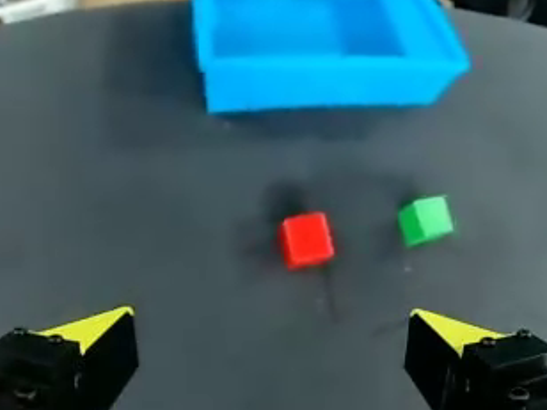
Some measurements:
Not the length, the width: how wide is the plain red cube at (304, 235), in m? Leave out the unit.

0.033

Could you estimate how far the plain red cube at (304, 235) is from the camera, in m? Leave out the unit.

0.252

